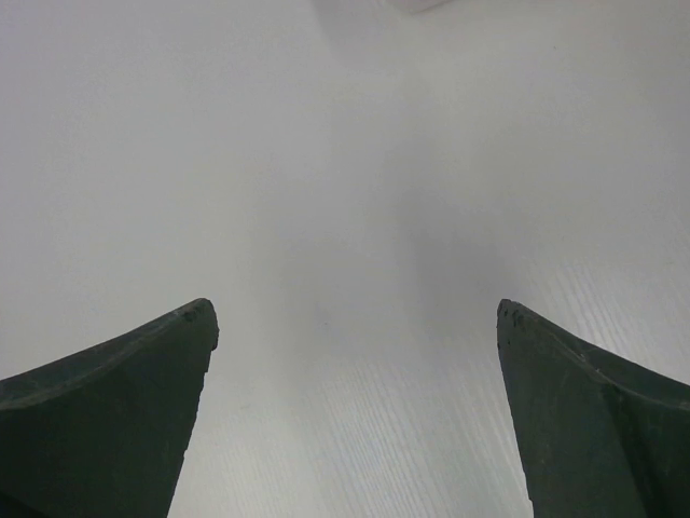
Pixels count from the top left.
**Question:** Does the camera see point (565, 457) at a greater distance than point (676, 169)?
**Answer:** No.

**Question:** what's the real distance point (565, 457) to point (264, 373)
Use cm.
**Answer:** 22.0cm.

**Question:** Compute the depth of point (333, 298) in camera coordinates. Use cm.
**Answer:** 27.8cm.

